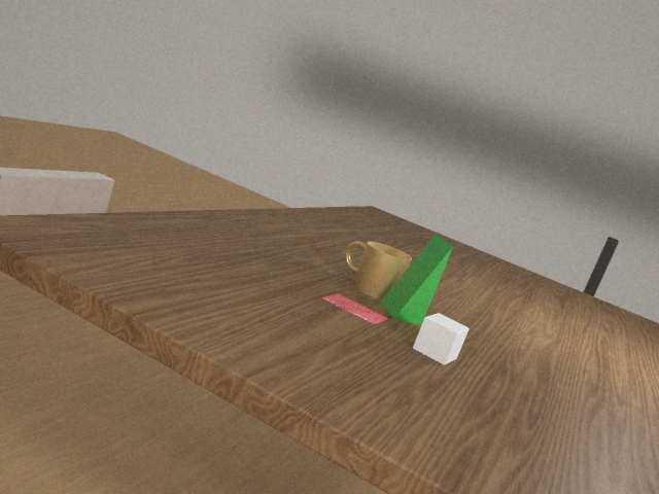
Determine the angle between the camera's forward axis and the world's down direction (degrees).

78°

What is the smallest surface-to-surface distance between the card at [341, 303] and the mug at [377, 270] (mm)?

66 millimetres

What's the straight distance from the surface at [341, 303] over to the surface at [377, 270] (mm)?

108 millimetres

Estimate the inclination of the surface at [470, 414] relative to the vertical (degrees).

90°

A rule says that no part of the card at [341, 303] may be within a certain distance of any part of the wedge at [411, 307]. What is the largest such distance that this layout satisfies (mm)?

15 millimetres

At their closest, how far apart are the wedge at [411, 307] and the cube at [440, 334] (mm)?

72 millimetres

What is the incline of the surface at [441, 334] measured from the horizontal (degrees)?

90°

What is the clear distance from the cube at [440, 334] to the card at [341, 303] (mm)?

67 millimetres

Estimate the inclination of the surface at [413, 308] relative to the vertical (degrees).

0°

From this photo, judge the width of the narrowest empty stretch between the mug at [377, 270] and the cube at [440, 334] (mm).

149 millimetres

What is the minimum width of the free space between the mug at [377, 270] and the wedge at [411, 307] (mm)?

11 millimetres

